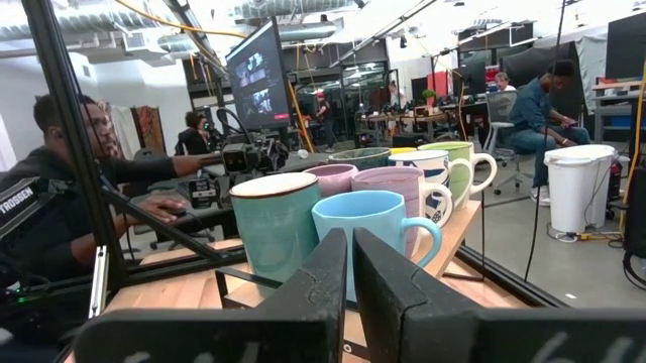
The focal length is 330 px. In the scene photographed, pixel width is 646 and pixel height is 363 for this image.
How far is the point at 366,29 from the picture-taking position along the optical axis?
5.17 metres

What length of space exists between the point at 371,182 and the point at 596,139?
385.5 centimetres

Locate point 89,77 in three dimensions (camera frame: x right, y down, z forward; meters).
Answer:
(-3.343, -1.544, 4.680)

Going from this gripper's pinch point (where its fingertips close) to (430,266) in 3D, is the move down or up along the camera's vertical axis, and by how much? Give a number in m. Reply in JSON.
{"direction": "down", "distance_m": 0.077}

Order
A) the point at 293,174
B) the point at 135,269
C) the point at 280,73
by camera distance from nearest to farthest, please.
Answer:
the point at 293,174, the point at 135,269, the point at 280,73

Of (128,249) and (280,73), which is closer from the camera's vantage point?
(128,249)

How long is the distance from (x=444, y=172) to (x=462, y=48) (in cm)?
552.8

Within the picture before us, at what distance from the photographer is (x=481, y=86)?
4.14m

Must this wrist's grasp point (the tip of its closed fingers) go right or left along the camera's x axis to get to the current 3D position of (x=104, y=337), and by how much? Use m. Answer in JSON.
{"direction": "left", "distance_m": 0.034}

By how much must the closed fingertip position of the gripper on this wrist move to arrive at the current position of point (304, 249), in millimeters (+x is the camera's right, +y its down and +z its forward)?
(-27, 46, 215)

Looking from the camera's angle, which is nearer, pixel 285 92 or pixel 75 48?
pixel 285 92

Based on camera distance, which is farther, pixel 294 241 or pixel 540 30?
pixel 540 30

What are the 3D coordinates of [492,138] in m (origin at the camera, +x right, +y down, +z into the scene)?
(1.803, -0.479, 3.438)

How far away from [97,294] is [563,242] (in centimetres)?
287.6

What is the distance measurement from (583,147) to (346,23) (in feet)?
12.47

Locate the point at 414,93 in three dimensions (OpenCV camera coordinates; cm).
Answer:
(148.2, -144.4, 519.7)

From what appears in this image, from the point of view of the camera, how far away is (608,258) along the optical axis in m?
2.13

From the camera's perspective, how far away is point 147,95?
16.371 feet

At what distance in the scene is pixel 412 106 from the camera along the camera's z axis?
5.08 m

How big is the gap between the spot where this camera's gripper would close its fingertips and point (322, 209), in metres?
0.21

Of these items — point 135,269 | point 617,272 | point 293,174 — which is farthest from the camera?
point 617,272

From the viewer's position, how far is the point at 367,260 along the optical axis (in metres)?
0.09

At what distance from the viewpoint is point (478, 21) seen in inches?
194.86

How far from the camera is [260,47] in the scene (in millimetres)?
1238

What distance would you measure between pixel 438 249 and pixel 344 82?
5.32 metres

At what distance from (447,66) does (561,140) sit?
104.56 inches

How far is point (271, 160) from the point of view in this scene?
719 millimetres
